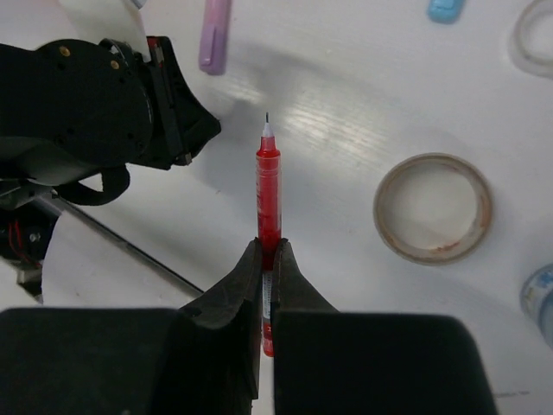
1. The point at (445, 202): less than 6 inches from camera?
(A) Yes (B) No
(B) No
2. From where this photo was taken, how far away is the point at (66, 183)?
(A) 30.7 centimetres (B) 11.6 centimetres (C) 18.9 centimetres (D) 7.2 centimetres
(C) 18.9 centimetres
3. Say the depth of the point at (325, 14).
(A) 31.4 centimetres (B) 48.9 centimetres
(A) 31.4 centimetres
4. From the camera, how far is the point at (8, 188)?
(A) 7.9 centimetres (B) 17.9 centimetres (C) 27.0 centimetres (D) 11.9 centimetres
(B) 17.9 centimetres
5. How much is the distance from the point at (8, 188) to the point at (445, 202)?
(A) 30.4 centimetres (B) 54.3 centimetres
(A) 30.4 centimetres
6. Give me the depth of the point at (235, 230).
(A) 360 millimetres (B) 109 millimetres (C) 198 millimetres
(A) 360 millimetres
